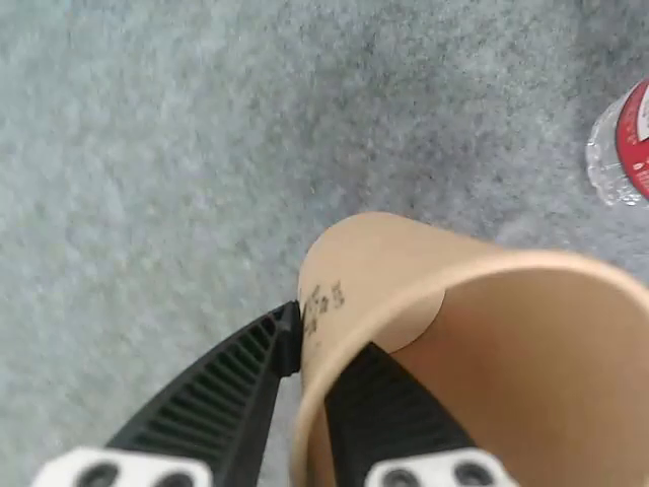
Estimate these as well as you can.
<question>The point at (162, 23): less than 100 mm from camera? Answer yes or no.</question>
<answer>no</answer>
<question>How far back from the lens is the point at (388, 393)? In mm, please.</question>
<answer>96 mm</answer>
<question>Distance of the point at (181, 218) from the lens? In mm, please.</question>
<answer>237 mm</answer>
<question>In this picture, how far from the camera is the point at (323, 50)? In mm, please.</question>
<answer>231 mm</answer>
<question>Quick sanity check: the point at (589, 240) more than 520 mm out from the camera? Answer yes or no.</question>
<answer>no</answer>
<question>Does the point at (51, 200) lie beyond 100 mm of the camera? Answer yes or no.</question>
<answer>yes</answer>
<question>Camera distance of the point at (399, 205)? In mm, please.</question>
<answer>222 mm</answer>
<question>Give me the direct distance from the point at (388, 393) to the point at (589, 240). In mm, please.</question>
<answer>158 mm</answer>
